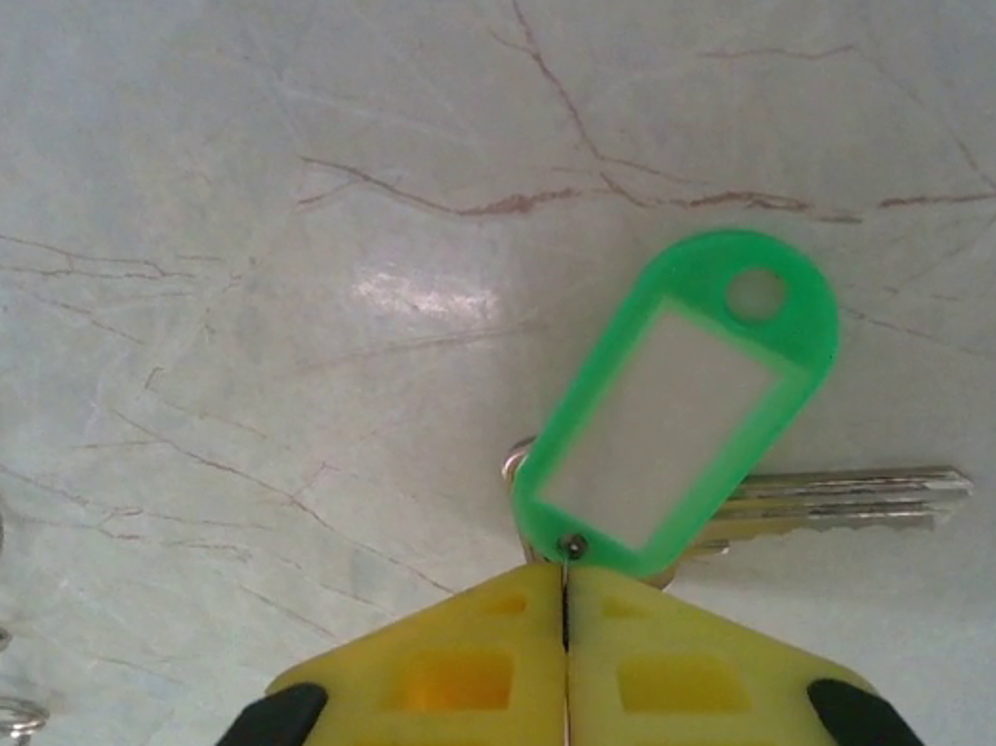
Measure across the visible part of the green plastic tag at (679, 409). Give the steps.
Real size ≈ 2.2 cm
Opposite edges: (592, 353), (756, 459)
Size in pixels = √((756 − 592)² + (459 − 353)²) = 195 px
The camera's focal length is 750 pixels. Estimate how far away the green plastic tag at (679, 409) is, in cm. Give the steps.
Depth = focal length × real size ÷ size in pixels = 750 × 2.2 ÷ 195 = 8.5 cm
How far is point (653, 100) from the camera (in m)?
0.071
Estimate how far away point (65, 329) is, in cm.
10.0
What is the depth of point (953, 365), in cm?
7.7
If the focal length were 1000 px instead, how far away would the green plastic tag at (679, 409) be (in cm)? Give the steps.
Depth = focal length × real size ÷ size in pixels = 1000 × 2.2 ÷ 195 = 11.3 cm
